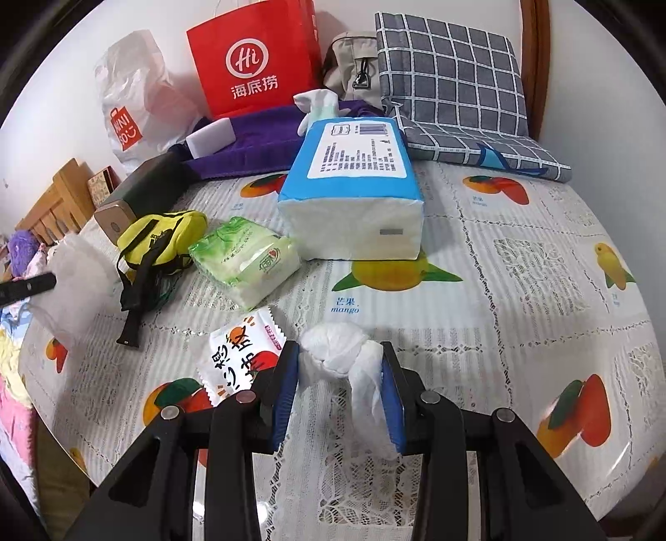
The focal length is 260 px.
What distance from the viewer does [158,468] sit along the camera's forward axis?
0.039 meters

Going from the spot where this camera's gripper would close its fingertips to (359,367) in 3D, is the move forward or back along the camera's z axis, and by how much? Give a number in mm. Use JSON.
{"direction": "back", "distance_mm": 25}

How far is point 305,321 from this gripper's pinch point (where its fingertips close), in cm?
3.7

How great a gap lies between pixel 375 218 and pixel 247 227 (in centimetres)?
9.7

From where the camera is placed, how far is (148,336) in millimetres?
159

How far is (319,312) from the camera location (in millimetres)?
159

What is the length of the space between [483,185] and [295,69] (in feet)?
1.229

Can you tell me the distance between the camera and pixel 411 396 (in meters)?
0.075

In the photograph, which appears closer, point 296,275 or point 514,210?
point 296,275

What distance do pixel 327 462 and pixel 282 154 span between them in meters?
0.297

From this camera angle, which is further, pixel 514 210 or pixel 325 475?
pixel 514 210

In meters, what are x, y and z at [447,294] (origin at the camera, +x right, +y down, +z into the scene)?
(0.071, 0.007, 0.158)

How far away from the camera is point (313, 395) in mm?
129

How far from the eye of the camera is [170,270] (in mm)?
183

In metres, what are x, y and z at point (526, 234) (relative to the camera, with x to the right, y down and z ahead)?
(0.171, -0.045, 0.186)

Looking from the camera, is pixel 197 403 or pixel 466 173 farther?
pixel 466 173

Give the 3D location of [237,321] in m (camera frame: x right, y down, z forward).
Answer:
(-0.066, 0.024, 0.156)

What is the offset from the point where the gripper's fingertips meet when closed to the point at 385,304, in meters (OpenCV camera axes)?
(0.028, -0.024, 0.029)

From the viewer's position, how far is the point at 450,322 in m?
0.146

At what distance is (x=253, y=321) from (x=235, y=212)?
0.145 metres

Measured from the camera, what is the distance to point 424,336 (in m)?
0.143

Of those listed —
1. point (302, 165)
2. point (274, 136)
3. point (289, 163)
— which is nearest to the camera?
point (302, 165)

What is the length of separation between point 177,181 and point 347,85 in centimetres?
33.5

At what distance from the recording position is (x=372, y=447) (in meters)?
0.099

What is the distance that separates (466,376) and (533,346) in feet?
0.177

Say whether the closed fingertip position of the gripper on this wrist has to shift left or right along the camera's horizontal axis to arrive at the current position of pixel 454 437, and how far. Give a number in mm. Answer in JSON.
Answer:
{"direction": "right", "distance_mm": 30}

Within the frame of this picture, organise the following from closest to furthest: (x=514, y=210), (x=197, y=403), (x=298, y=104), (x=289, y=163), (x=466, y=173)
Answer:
(x=197, y=403) < (x=514, y=210) < (x=466, y=173) < (x=289, y=163) < (x=298, y=104)
